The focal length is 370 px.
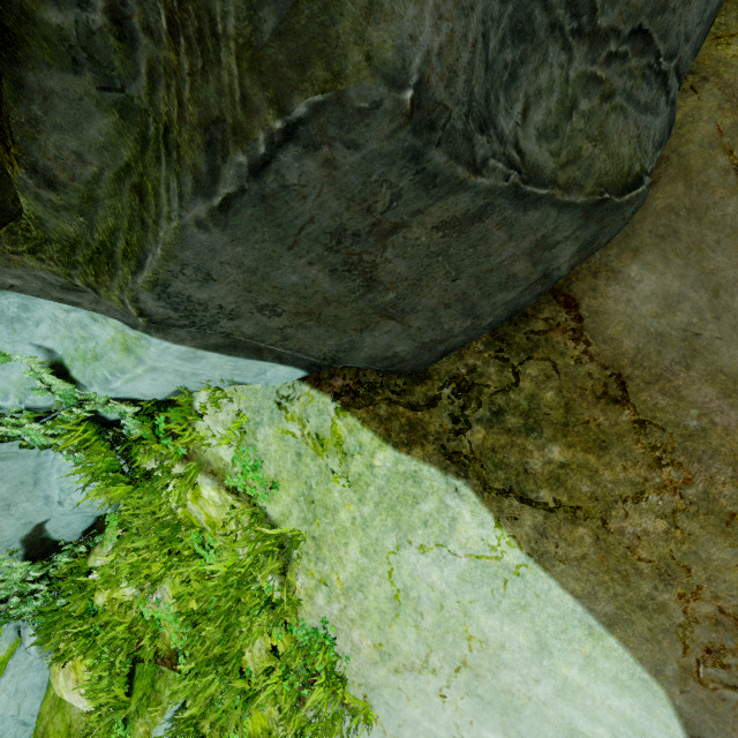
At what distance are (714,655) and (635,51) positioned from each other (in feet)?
12.5

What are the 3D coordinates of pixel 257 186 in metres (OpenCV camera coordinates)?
(-0.40, -0.66, 1.33)

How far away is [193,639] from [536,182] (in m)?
6.00

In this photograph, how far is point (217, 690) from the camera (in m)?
4.40

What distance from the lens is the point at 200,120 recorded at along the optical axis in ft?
3.85

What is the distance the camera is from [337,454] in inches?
129

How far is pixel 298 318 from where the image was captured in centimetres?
215

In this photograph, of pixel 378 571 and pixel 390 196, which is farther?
pixel 378 571

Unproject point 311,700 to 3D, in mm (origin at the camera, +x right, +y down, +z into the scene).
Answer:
(-549, 3190, 3551)

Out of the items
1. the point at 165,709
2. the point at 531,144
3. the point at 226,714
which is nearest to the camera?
the point at 531,144

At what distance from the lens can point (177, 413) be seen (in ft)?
11.5

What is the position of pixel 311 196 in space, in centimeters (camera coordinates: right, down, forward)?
(-22, -66, 140)

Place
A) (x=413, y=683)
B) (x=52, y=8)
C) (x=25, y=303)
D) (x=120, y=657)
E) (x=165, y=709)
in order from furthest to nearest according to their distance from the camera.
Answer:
1. (x=120, y=657)
2. (x=165, y=709)
3. (x=413, y=683)
4. (x=25, y=303)
5. (x=52, y=8)

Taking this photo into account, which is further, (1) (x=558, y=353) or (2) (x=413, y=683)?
(2) (x=413, y=683)

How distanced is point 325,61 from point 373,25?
179mm

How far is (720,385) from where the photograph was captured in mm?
2779

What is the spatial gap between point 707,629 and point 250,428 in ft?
12.6

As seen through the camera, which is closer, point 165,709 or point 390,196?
point 390,196

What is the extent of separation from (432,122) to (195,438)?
3.25 meters

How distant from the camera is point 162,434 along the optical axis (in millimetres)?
3773

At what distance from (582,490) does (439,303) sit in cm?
188

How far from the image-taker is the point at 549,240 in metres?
2.08

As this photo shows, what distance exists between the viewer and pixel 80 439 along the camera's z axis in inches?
135
